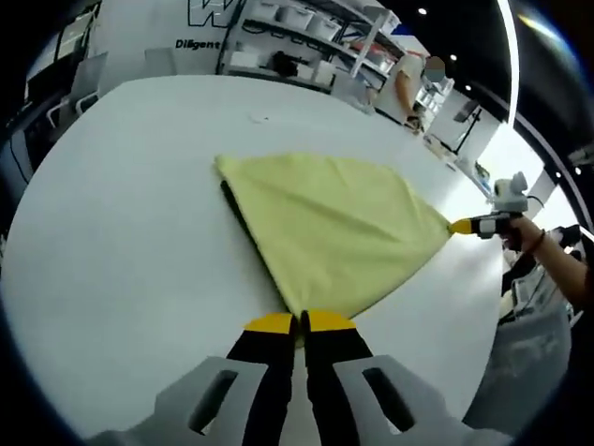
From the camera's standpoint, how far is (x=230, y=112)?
348 millimetres

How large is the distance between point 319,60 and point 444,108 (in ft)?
12.243

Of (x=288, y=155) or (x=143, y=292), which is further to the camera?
(x=288, y=155)

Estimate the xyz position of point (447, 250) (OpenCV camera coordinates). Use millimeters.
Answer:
(256, 48, 266)

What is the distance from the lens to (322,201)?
0.692 feet

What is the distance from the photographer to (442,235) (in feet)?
0.924

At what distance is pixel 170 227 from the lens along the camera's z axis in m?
0.146

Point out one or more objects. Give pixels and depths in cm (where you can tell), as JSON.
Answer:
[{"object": "white table", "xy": [118, 231]}, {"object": "cloth", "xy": [329, 228], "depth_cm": 18.9}]

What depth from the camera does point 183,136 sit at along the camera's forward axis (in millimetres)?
241

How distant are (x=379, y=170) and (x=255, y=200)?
26.5 cm

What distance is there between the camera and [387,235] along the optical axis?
21.5cm

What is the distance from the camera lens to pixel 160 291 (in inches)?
4.32

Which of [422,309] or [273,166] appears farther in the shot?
[273,166]

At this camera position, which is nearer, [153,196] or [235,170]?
[153,196]

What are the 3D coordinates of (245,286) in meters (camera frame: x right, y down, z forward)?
(-0.038, 0.046, 0.138)

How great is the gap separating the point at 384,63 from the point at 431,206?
2.954 meters

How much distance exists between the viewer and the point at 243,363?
2.29 inches
